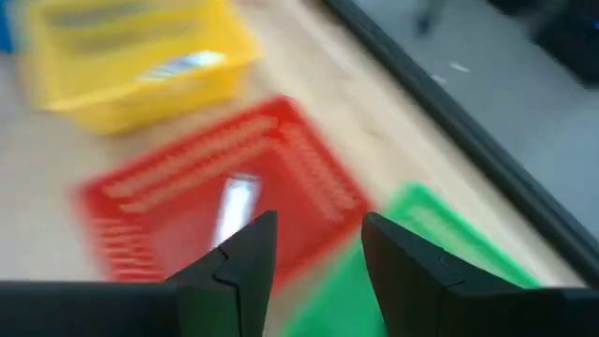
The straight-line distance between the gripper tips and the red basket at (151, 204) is 160 mm.
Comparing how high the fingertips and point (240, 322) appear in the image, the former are higher.
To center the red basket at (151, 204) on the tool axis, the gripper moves 116 mm to the left and 44 mm down.
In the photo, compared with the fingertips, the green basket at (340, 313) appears lower.
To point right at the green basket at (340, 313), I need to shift 16 mm to the right and 93 mm down.
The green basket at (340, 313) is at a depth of 189 mm.
